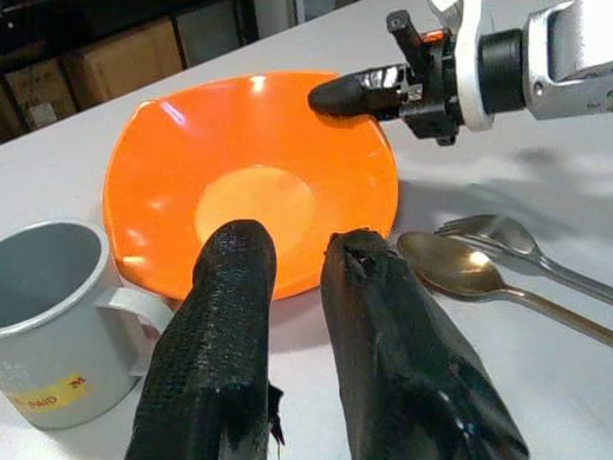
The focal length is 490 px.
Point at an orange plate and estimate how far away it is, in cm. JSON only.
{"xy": [213, 154], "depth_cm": 39.3}
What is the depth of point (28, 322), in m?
0.213
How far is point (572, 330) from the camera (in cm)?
26.5
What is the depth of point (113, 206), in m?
0.325
